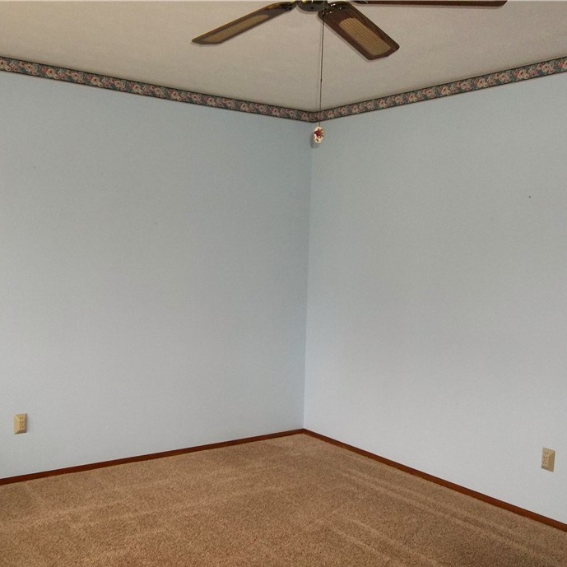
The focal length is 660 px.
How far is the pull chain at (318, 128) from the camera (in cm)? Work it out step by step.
Edge pixels: (320, 19), (319, 144)
Physical size ≈ 37.2 cm
Apparent size = √((320 − 319)² + (144 − 19)²) = 125 px
Distance = focal length × physical size ÷ apparent size = 660 × 37.2 ÷ 125 = 196.4 cm
